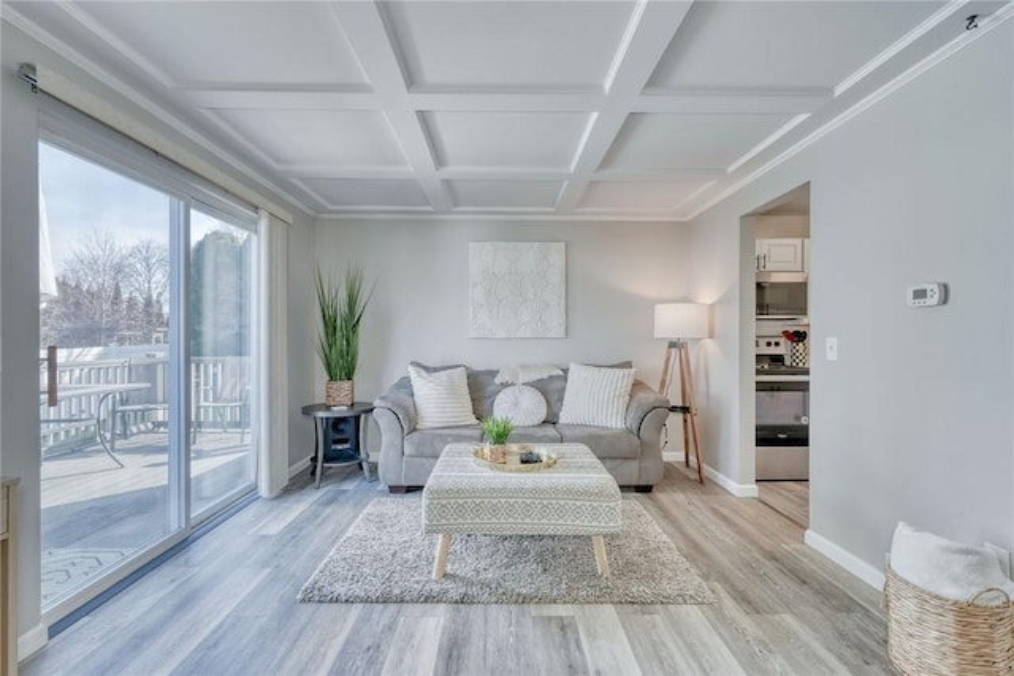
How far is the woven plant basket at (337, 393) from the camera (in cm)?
407.0
